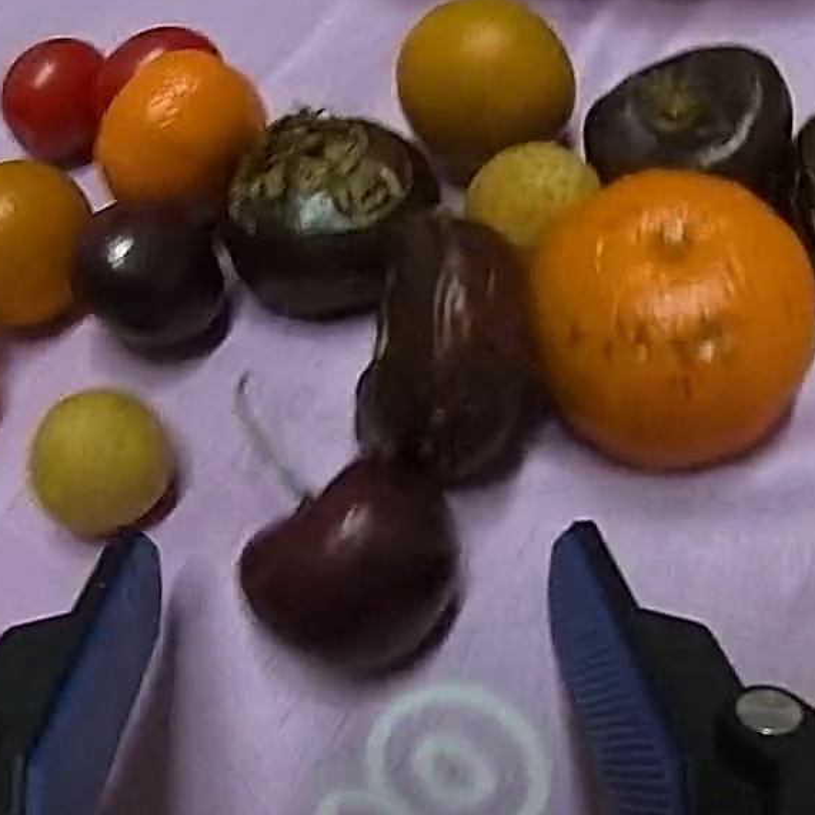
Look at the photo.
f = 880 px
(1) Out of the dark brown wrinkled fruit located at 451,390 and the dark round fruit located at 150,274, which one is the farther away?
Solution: the dark round fruit
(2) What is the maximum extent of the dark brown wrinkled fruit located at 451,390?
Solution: 3.5cm
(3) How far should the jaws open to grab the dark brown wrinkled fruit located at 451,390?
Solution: 2.2cm
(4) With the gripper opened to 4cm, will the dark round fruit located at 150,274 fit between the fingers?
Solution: yes
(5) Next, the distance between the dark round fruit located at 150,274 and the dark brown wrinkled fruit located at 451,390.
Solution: 6.5cm
